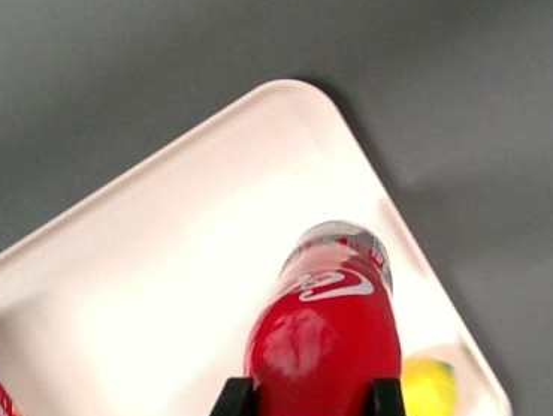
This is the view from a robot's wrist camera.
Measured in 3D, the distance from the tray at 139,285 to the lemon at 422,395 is 0.19m.
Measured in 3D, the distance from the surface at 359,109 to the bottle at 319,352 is 0.22m.
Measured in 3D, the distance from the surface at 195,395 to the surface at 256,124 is 0.18m.
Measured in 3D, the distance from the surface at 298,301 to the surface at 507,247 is 0.21m.
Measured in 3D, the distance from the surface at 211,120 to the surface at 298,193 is 0.07m.
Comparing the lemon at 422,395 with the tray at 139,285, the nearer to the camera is the lemon.
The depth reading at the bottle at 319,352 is 0.14m.
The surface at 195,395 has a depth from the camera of 0.38m.
